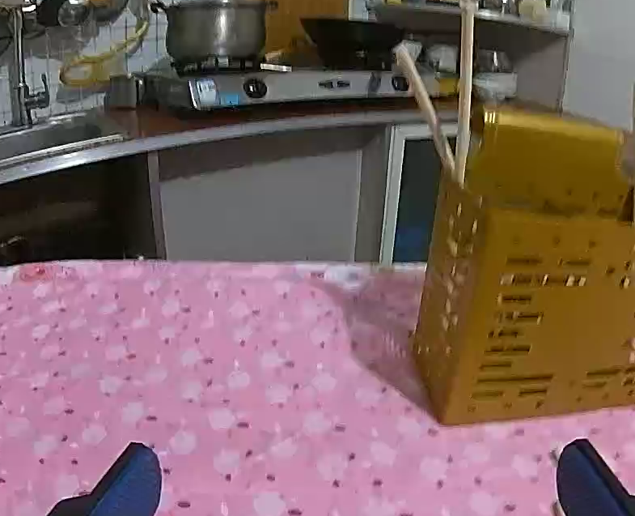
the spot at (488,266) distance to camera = 22 centimeters
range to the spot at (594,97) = 154 centimeters
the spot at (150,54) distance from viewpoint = 132 centimeters
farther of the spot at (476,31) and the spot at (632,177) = the spot at (476,31)
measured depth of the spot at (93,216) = 96 centimeters
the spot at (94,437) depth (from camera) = 24 centimeters
